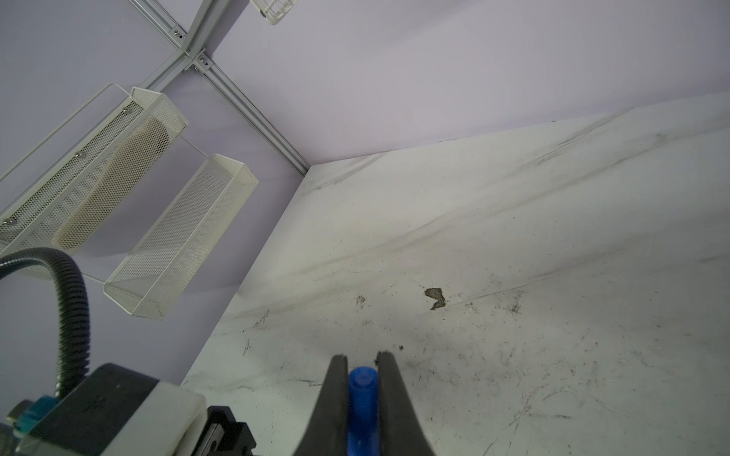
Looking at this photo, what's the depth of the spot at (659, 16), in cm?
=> 24.3 centimeters.
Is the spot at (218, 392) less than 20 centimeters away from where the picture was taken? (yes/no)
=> No.
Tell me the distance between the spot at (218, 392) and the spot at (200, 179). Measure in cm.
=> Straight line: 43.0 centimeters.
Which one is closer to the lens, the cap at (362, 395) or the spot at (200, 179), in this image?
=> Going with the cap at (362, 395).
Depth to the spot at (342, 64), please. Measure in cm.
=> Around 45.5 centimeters.
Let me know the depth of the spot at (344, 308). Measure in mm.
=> 409 millimeters from the camera.
